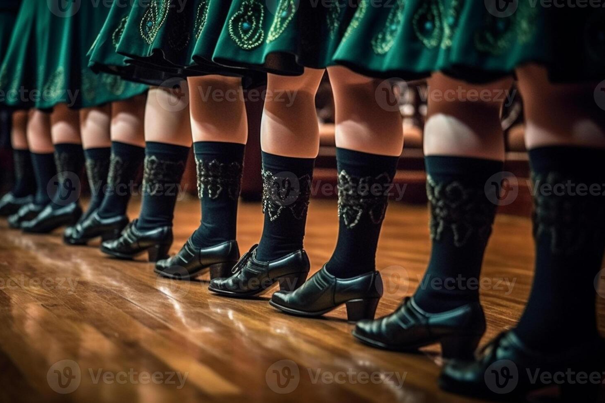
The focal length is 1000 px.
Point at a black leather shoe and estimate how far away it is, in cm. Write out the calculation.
Location: (426, 330)
Edges: (352, 331), (483, 328)
Size in pixels = √((483 - 352)² + (331 - 328)²) = 131 px
Physical size ≈ 22.2 cm
Distance = focal length × physical size / size in pixels = 1000 × 22.2 / 131 = 169.5 cm
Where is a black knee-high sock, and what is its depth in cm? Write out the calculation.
Location: (456, 230)
Edges: (445, 311), (466, 158)
Size in pixels = √((466 - 445)² + (311 - 158)²) = 154 px
Physical size ≈ 25.6 cm
Distance = focal length × physical size / size in pixels = 1000 × 25.6 / 154 = 166.2 cm
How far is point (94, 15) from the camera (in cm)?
320.3
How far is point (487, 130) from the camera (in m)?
1.634
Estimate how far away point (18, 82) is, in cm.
358.8
